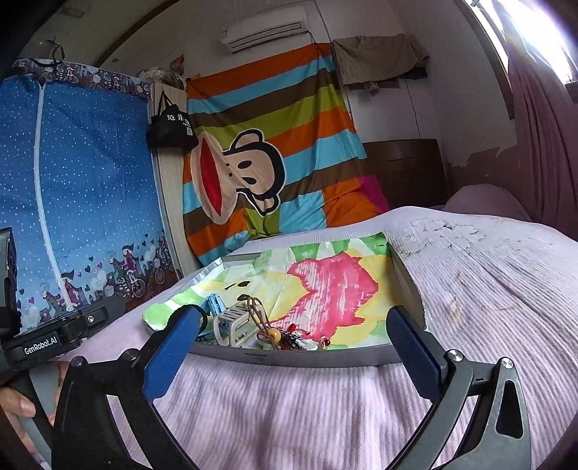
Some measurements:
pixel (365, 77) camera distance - 49.1 in
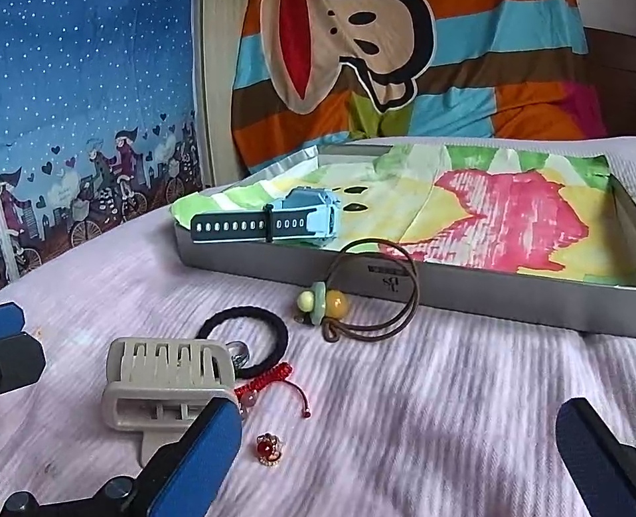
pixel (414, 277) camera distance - 8.1 in
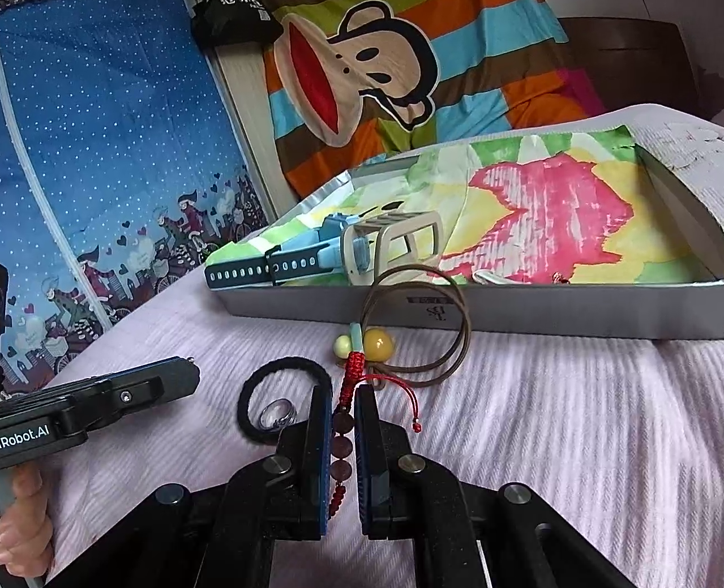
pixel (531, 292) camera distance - 5.2 in
